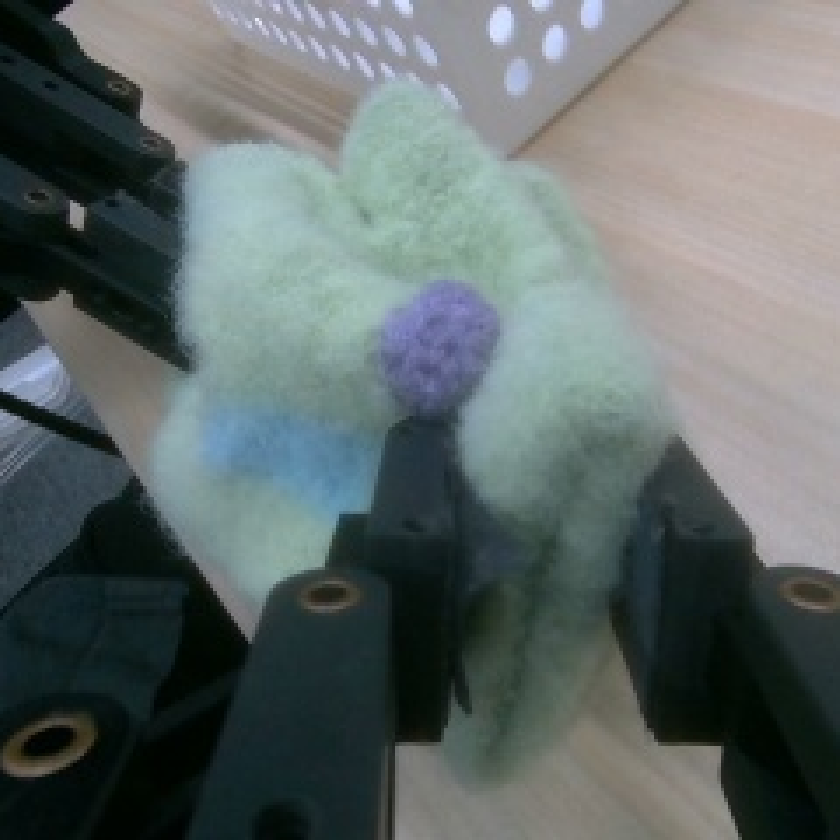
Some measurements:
Looking at the purple bobble at pixel (442, 330), how wide is it, in cm?

1.5 centimetres

How far is the cloth at pixel (397, 292) from me, looking through this camera, in cm?

9.6 centimetres

What depth would a depth sensor at the camera report for the purple bobble at pixel (442, 330), in cm?

9.2 centimetres

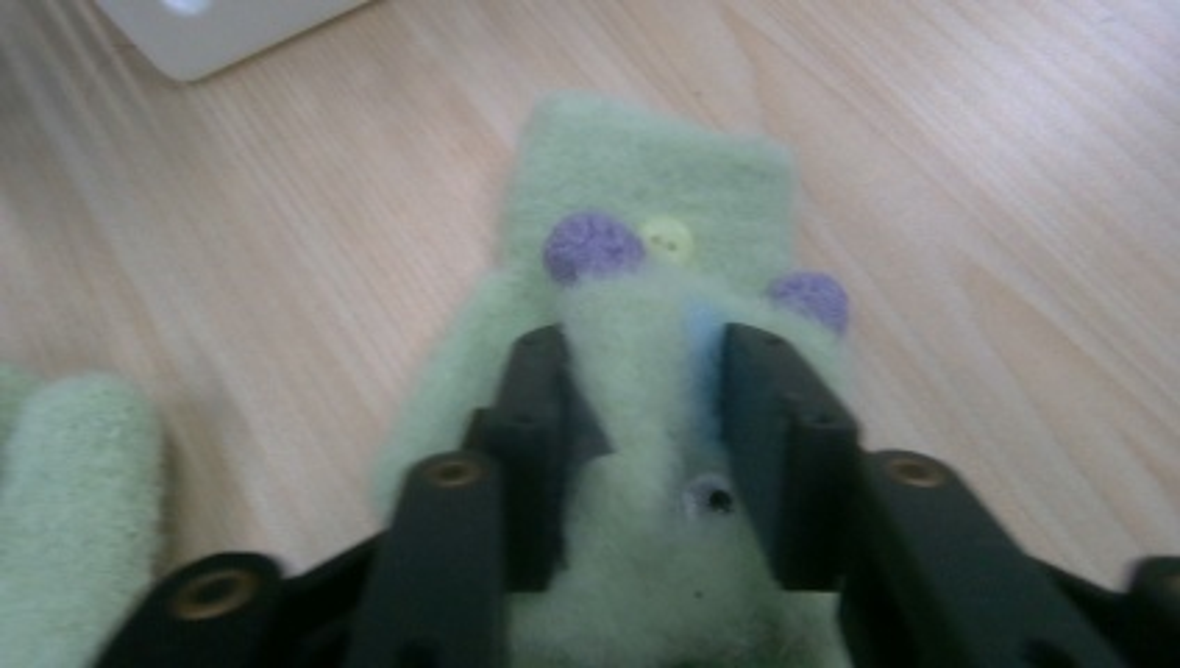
How far is the purple bobble at pixel (591, 246) from me, looking through this camera, in cm?

8.6 centimetres

